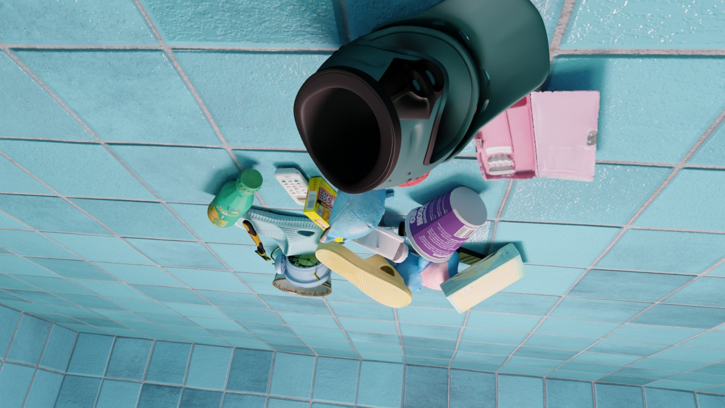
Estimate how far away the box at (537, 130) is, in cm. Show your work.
Edges: (474, 137), (597, 137)
True size across the line of sight: about 17.9 cm
Size in the image = 597 - 474 = 123 px
Focal length: about 520 px
Distance from the camera = focal length * true size / size in the image = 520 * 17.9 / 123 = 75.7 cm
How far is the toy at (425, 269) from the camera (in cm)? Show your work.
Edges: (391, 263), (458, 265)
True size across the line of sight: about 16.6 cm
Size in the image = sqrt((458 - 391)^2 + (265 - 263)^2) = 67 px
Distance from the camera = focal length * true size / size in the image = 520 * 16.6 / 67 = 128.8 cm
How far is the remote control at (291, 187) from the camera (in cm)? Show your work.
Edges: (276, 169), (304, 204)
True size across the line of sight: about 8.8 cm
Size in the image = sqrt((304 - 276)^2 + (204 - 169)^2) = 45 px
Distance from the camera = focal length * true size / size in the image = 520 * 8.8 / 45 = 101.7 cm
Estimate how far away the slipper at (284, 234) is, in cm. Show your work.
Edges: (249, 209), (316, 249)
True size across the line of sight: about 18.1 cm
Size in the image = sqrt((316 - 249)^2 + (249 - 209)^2) = 78 px
Distance from the camera = focal length * true size / size in the image = 520 * 18.1 / 78 = 120.7 cm
